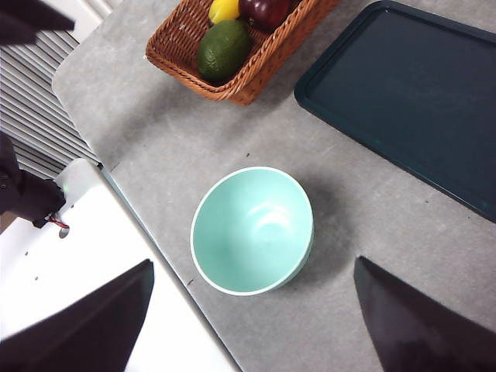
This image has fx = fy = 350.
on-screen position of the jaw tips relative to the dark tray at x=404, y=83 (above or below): below
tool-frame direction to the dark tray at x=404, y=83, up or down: up
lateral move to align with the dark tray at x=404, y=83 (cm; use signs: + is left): -16
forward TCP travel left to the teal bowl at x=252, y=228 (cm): 22
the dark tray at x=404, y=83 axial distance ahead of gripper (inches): 11
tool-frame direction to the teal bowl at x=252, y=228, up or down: down
